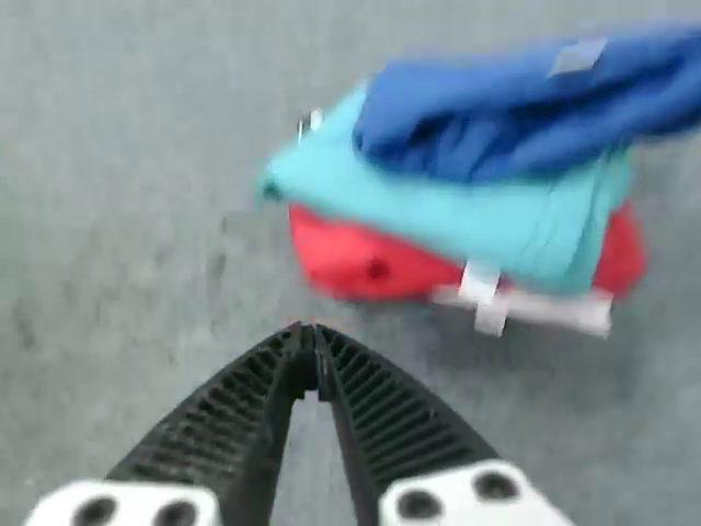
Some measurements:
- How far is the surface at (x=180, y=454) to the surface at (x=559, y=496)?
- 21.2 cm
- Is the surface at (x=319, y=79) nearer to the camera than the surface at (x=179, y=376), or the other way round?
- the surface at (x=179, y=376)
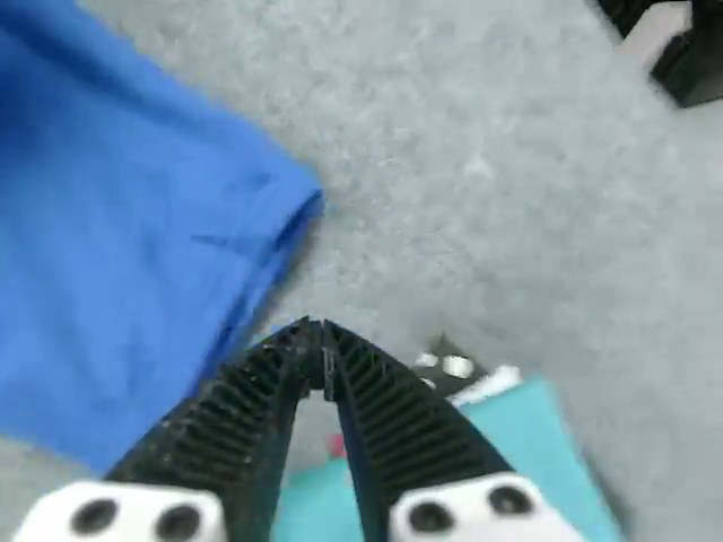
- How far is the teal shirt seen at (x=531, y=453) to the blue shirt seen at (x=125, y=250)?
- 19.7 cm
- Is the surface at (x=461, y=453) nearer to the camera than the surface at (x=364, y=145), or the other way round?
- the surface at (x=461, y=453)
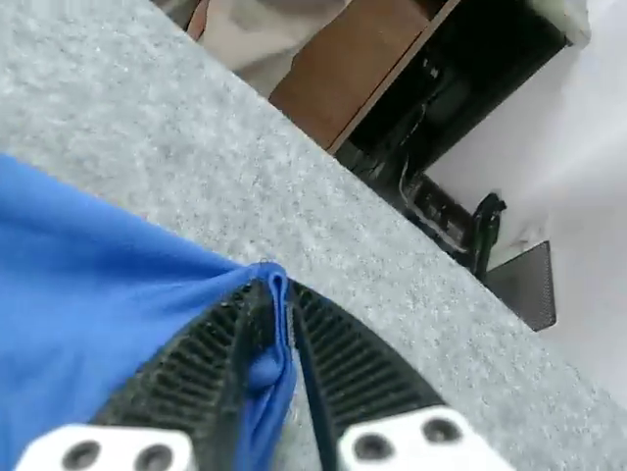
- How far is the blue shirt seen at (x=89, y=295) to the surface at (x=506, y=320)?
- 20.7 cm
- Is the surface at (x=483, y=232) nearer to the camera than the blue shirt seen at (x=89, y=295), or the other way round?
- the blue shirt seen at (x=89, y=295)
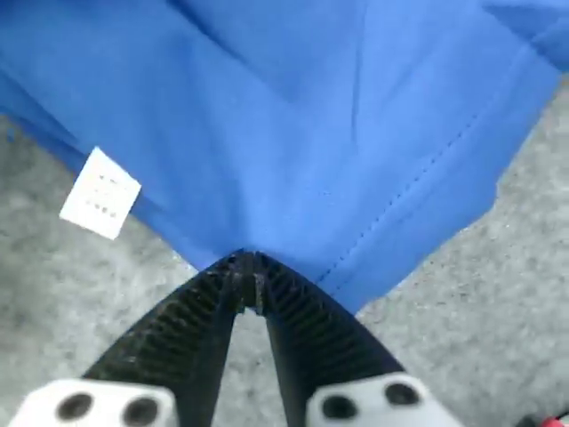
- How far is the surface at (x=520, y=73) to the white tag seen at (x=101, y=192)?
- 14.1 cm
